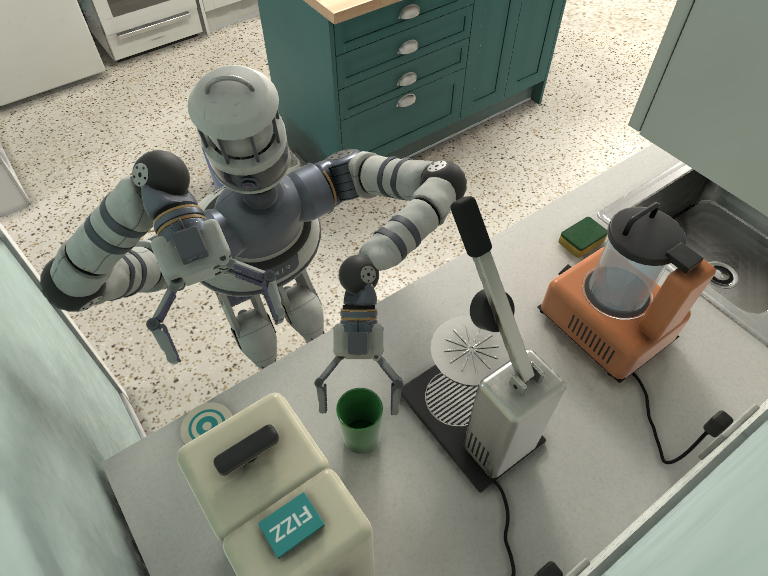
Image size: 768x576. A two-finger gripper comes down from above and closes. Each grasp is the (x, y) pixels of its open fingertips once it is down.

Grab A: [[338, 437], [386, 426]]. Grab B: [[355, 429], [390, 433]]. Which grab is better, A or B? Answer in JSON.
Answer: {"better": "A", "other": "slips"}

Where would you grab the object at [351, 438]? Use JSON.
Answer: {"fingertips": [[339, 438], [386, 427]]}

